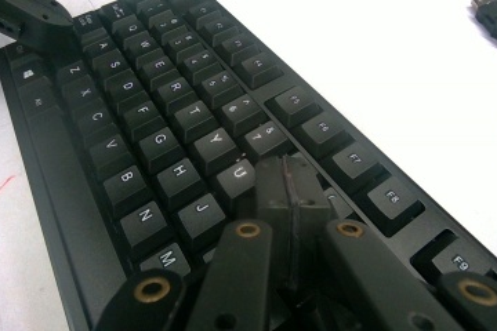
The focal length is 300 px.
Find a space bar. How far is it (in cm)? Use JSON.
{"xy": [95, 266], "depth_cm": 10.2}
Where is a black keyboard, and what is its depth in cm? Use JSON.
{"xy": [151, 113], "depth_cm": 13.4}
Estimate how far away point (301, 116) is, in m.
0.130
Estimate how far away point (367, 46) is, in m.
0.183
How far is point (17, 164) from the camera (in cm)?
14.7
